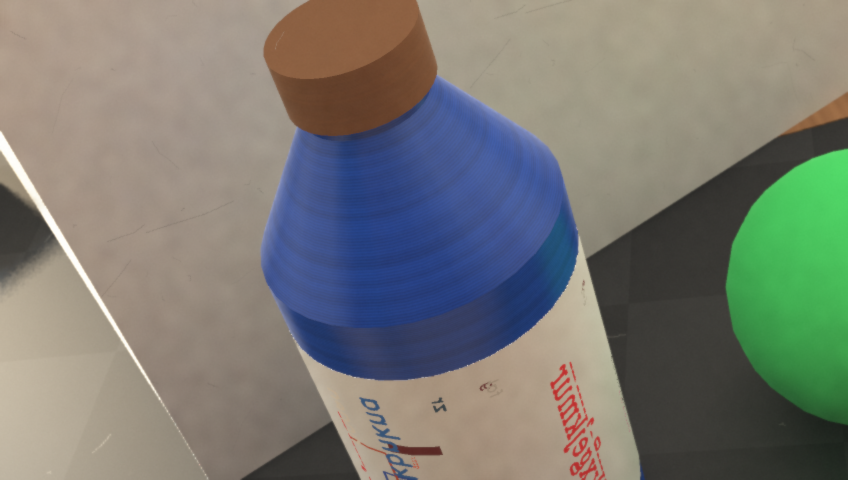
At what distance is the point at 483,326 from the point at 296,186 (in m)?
0.04

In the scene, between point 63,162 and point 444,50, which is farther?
point 444,50

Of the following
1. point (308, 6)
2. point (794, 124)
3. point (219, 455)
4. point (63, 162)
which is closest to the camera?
point (308, 6)

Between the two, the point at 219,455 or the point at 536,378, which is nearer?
the point at 536,378

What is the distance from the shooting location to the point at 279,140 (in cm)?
33.7

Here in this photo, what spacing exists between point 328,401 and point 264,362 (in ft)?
0.26

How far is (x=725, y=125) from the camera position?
1.360 ft

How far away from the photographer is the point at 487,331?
0.861 ft

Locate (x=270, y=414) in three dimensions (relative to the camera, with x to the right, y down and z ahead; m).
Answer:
(-0.042, 0.048, 0.378)

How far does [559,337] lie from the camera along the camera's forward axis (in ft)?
0.91

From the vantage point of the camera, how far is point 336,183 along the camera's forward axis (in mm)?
256

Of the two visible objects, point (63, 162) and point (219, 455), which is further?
point (219, 455)

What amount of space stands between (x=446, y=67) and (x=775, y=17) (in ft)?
0.37

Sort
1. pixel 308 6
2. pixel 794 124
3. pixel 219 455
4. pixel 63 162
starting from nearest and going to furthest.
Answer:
pixel 308 6, pixel 63 162, pixel 219 455, pixel 794 124

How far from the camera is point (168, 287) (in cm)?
34.1

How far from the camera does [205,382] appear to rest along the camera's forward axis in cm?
36.1

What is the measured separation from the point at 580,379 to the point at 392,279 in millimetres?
54

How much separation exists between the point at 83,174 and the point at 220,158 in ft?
0.11

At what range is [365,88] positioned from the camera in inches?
9.58

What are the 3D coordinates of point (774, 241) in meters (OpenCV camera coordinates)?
(0.080, 0.000, 0.312)

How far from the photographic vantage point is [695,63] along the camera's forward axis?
1.299ft

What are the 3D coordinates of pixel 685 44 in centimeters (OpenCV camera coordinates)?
(7.4, -5.6, 39.0)

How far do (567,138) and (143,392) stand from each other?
0.499 feet
